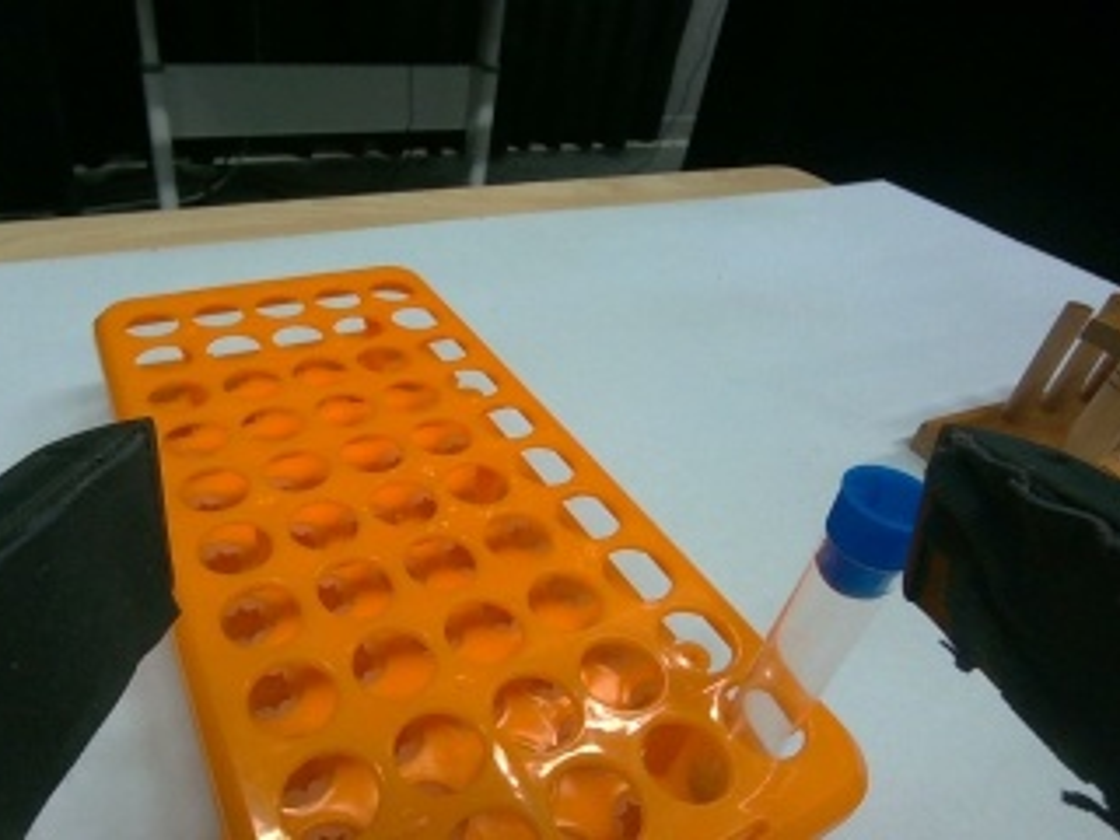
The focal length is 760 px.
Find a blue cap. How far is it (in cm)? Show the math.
Position in the image: (876, 509)
Endpoints: (851, 597), (886, 469)
Apparent size = √((886 − 851)² + (597 − 469)²) = 133 px
Physical size ≈ 2.3 cm
Distance from the camera = focal length × physical size / apparent size = 760 × 2.3 / 133 = 13.1 cm
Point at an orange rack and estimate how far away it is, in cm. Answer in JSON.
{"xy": [463, 642], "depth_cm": 17.9}
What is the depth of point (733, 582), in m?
0.263
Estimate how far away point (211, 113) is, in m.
1.659
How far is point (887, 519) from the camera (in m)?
0.122
